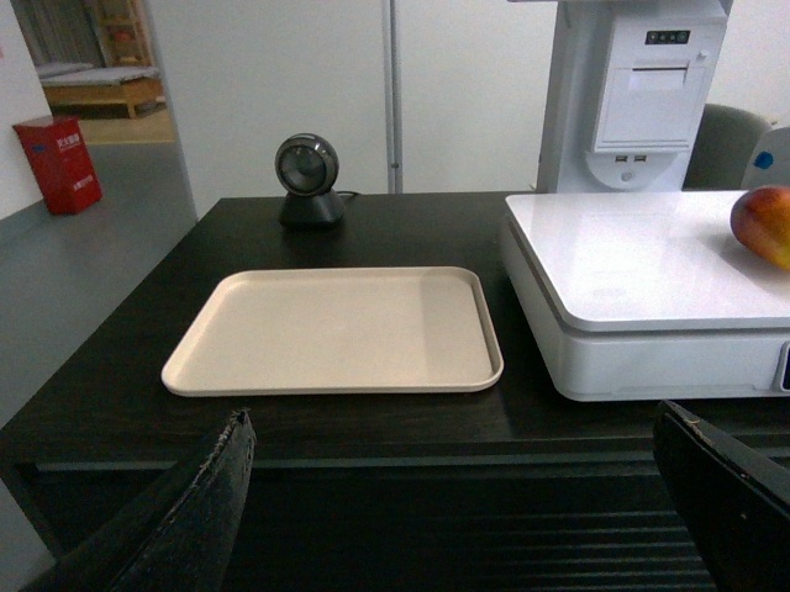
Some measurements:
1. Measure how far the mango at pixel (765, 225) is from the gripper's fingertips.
~16.9 inches
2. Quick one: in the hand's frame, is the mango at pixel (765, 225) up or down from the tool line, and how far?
3.1 inches down
